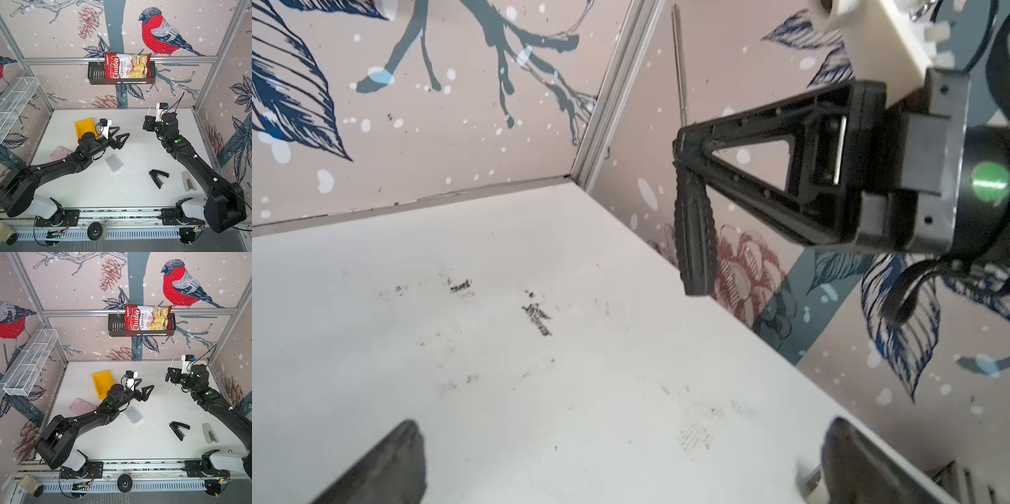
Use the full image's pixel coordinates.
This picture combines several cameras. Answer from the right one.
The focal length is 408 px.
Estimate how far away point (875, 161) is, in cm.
16.5
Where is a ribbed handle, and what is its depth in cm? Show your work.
Location: (696, 234)
Endpoints: (693, 172), (697, 296)
Size in the image = √((697 − 693)² + (296 − 172)²) = 124 px
Actual size ≈ 5.6 cm
Distance from the camera = focal length × actual size / size in the image = 408 × 5.6 / 124 = 18.4 cm
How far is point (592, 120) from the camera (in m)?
0.80
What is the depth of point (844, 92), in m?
0.17
